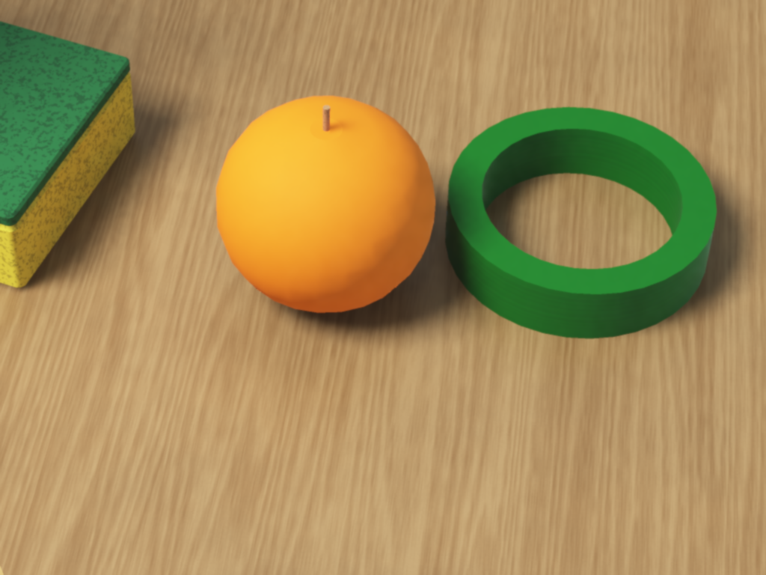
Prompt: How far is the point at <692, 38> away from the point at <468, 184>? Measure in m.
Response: Close to 0.16 metres.

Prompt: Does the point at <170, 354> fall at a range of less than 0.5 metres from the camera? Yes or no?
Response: no

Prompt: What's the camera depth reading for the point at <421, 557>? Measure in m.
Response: Estimated at 0.69 metres.

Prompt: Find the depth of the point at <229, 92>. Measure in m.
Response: Somewhere near 0.84 metres.

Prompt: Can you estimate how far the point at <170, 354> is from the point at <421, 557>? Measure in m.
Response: 0.13 metres or so.

